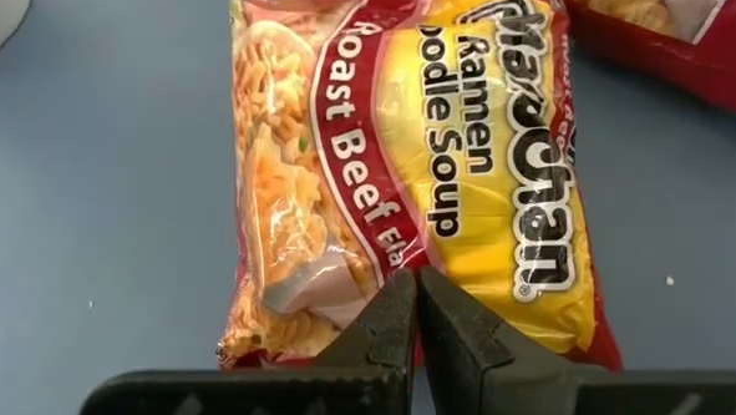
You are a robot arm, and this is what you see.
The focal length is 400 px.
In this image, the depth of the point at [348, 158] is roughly 108 millimeters.
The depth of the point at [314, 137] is 110 millimeters.
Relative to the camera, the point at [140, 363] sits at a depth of 124 millimeters.
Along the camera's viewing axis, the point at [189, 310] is 127 millimeters out.
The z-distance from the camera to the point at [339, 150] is 109 millimeters.
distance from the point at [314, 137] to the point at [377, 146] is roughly 18 millimeters
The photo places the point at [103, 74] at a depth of 182 millimeters.
